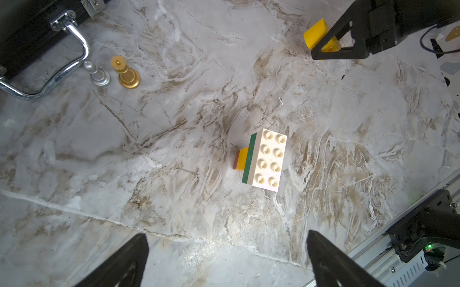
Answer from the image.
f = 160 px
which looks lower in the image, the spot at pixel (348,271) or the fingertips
The spot at pixel (348,271) is lower in the image.
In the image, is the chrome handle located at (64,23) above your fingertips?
Yes.
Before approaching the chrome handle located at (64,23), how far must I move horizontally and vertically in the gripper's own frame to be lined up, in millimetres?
Shift 210mm left and 130mm up.
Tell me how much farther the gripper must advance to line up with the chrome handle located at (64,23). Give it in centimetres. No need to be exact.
It's 19cm.
